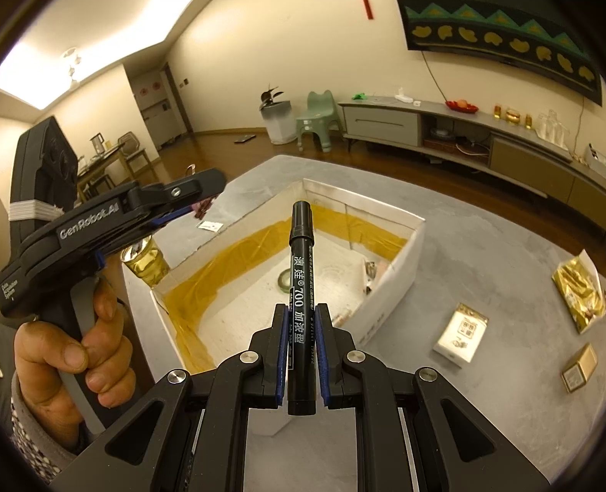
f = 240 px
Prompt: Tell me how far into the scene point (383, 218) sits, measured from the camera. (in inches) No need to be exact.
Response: It's about 12 inches away.

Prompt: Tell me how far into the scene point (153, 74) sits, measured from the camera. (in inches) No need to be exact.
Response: It's about 141 inches away.

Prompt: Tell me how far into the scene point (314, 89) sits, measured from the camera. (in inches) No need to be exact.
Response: It's about 76 inches away.

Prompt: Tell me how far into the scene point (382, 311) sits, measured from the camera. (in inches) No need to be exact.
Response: It's about 10 inches away.

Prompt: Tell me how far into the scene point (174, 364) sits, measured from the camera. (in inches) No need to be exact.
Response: It's about 12 inches away.

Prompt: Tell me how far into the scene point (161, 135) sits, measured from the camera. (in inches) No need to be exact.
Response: It's about 171 inches away.

